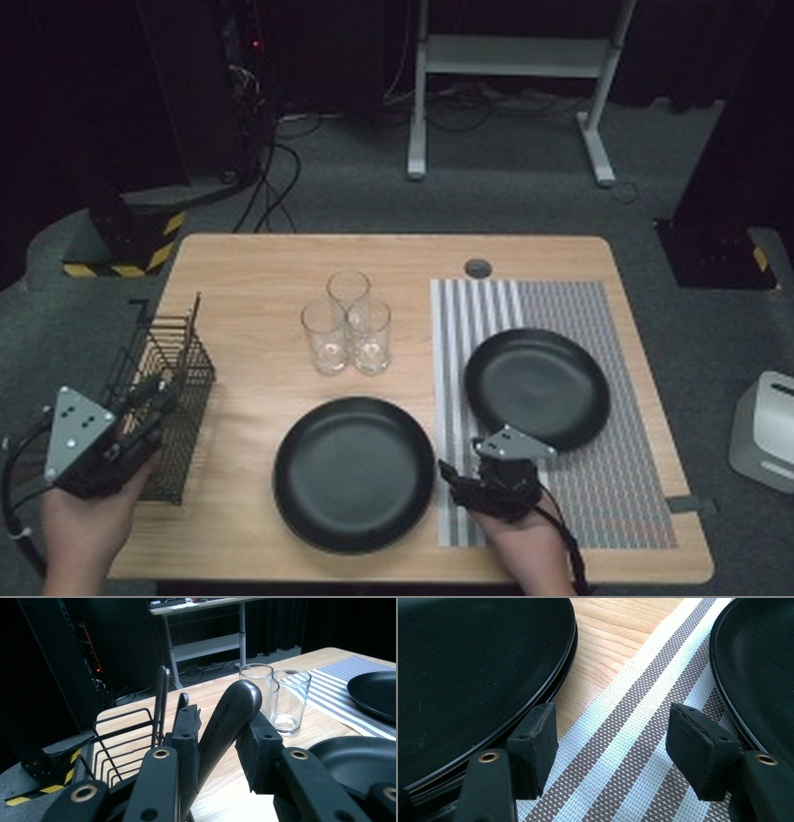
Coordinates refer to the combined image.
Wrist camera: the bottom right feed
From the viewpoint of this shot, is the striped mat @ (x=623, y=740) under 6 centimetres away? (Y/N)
N
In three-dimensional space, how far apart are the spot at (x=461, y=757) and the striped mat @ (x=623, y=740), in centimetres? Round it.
~8 centimetres
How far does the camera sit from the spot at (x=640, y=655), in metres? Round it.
Close to 0.16 metres.
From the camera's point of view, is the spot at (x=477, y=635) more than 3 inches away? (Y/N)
Y
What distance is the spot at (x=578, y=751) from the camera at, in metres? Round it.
It's 0.12 metres away.
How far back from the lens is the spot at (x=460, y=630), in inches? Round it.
7 inches.
